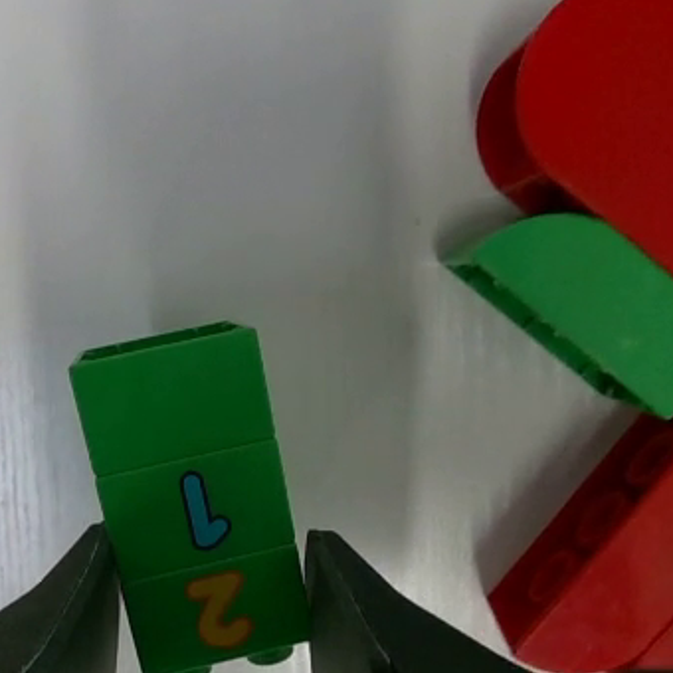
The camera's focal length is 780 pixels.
how far is the green lego at 644,339 off the gripper centerline, left or right?
1. 7.7 cm to the left
2. 7.7 cm to the right
Answer: 2
Measure how far the small green brick at 143,501 is from the gripper's fingertips.
1. 1.1 cm
2. 5.1 cm
3. 2.4 cm
Answer: 3
Would the green lego at 644,339 remain out ahead of the end effector after it moves 3.4 cm forward?
1. No
2. Yes
Answer: 1
